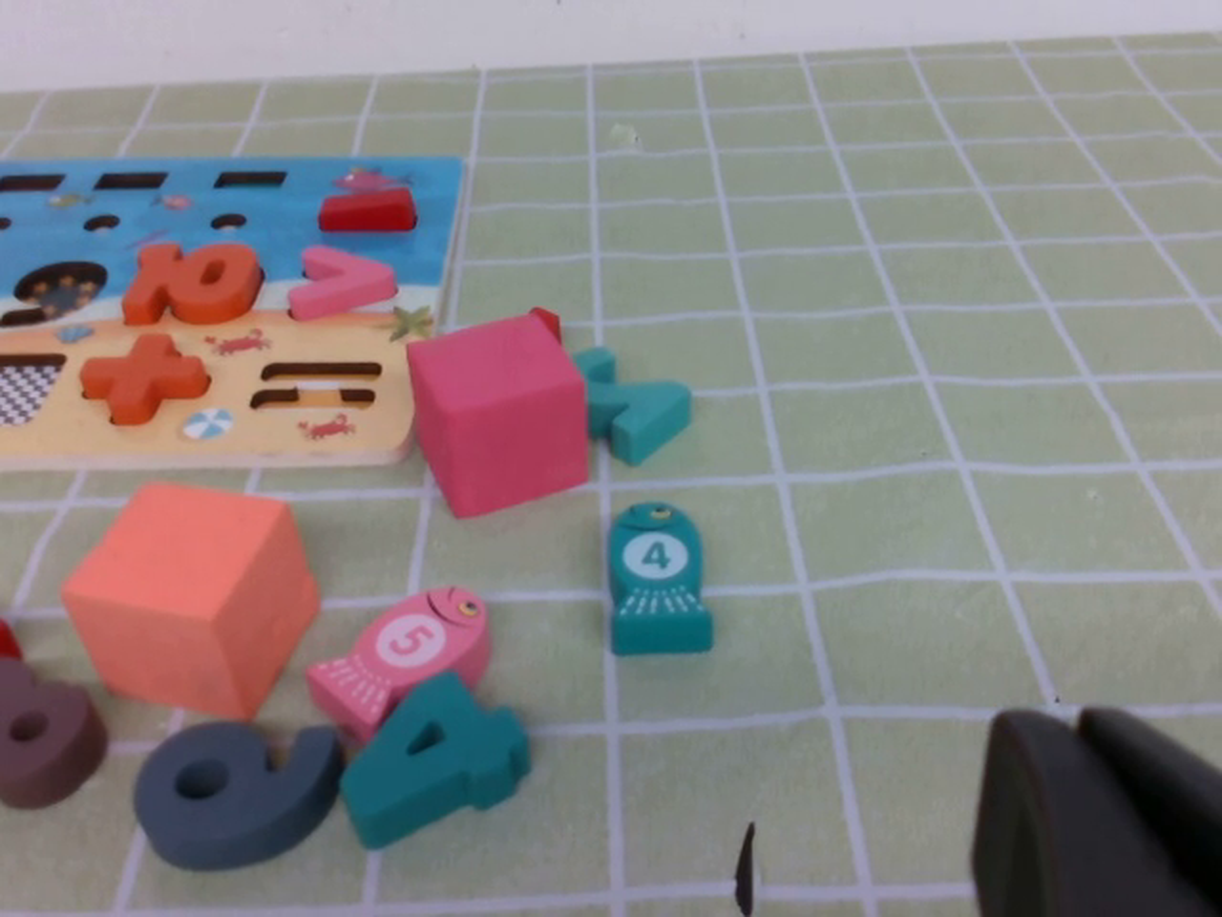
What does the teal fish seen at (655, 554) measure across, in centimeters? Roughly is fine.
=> ~2 cm
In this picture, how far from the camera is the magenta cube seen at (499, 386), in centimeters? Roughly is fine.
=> ~29 cm
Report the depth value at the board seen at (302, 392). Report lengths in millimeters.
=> ~344 mm
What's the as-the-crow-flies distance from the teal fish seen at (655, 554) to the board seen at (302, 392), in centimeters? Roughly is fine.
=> ~13 cm
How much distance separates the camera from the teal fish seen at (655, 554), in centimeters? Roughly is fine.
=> ~28 cm
